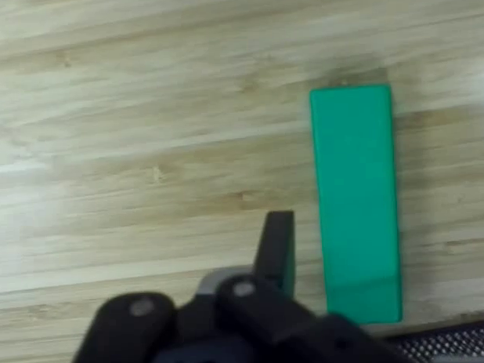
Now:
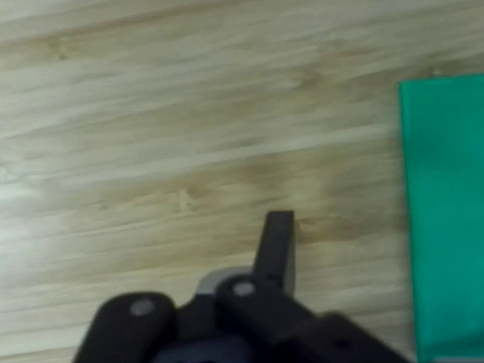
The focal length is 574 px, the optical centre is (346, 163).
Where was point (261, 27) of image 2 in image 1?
[213, 46]
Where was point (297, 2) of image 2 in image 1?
[240, 28]
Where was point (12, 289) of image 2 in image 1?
[28, 239]
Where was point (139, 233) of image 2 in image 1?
[122, 198]
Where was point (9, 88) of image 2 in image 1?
[28, 87]
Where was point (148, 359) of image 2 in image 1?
on the gripper
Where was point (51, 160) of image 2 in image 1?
[58, 142]
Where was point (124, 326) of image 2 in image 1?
on the gripper
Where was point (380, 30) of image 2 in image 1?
[301, 50]
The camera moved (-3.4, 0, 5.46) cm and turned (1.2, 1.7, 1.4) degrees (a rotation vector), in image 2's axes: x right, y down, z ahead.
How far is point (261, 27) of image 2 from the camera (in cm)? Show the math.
In image 1: (213, 46)
Lens distortion: small
Corrected for the turn = (213, 46) rotated by (-1.2, -1.7, -1.4) degrees = (193, 61)
Shift in x = 193 - 261 = -68 px
Pixels from centre = 193 - 346 = -153 px
Depth = (focal length * move right - pixels from centre * move ahead) / shift = (574 * (-3.4) - (-153) * 5.46) / (-68) = (-1951.6 - (-835.38)) / (-68) = -1116.22 / (-68) = 16.4 cm
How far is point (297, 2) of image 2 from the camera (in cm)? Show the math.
In image 1: (240, 28)
Lens distortion: small
Corrected for the turn = (240, 28) rotated by (-1.2, -1.7, -1.4) degrees = (220, 43)
Shift in x = 220 - 297 = -77 px
Pixels from centre = 220 - 346 = -126 px
Depth = (focal length * move right - pixels from centre * move ahead) / shift = (574 * (-3.4) - (-126) * 5.46) / (-77) = (-1951.6 - (-687.96)) / (-77) = -1263.64 / (-77) = 16.4 cm
